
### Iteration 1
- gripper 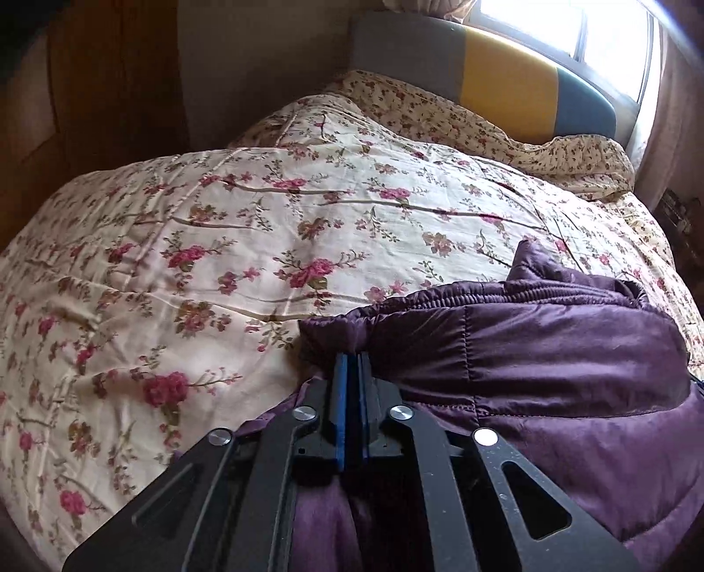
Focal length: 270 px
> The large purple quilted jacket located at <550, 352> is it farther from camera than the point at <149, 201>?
No.
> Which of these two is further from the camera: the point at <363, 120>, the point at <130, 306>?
point at <363, 120>
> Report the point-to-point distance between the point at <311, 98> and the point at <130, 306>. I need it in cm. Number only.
65.3

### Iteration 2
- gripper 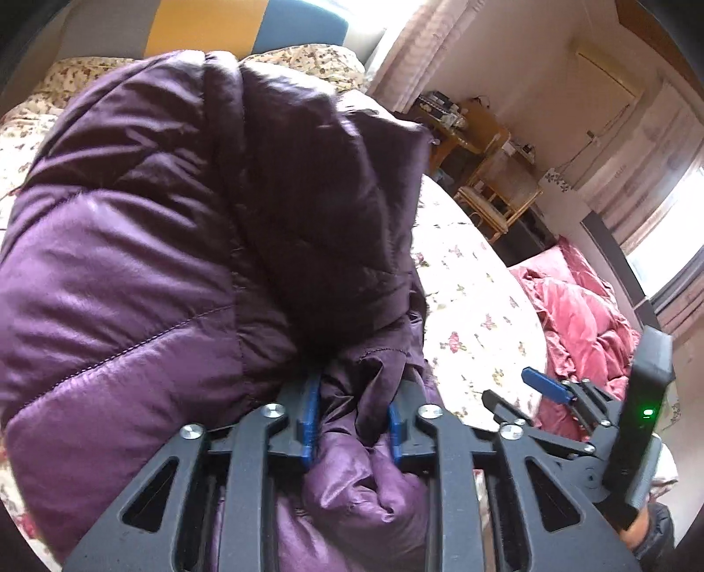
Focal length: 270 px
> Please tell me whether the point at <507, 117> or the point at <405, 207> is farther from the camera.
point at <507, 117>
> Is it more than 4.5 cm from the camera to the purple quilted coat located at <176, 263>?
Yes.
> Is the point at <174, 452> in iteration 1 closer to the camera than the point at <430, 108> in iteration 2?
Yes.
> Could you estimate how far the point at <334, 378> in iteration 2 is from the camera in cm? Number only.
9.5
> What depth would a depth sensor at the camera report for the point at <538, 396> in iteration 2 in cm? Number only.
28.7
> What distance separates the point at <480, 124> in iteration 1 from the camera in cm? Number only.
64.4
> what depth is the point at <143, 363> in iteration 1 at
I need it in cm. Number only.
12.1
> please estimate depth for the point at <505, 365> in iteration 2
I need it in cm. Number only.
28.1
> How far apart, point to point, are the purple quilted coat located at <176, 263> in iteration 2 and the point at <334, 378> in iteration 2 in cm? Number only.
7.0
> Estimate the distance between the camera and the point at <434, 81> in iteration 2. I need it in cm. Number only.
136.3
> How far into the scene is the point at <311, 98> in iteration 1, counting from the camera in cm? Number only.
55.5
